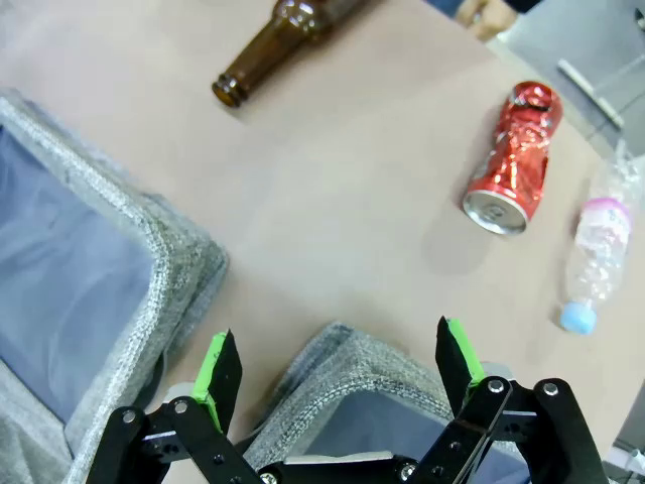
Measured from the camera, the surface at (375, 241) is 10 in away.
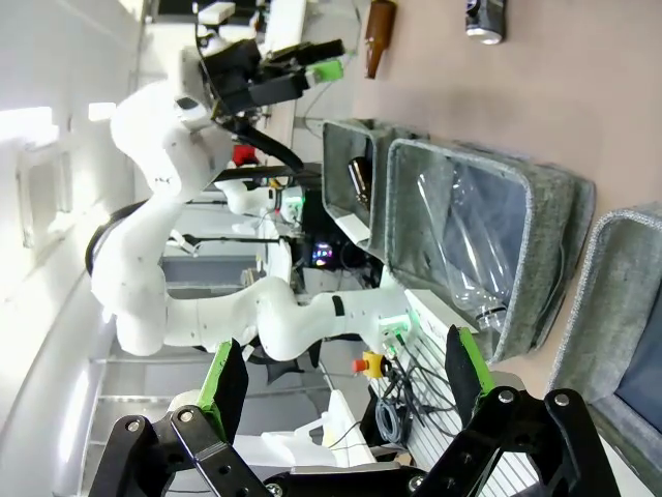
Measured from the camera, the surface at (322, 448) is 43 in away.
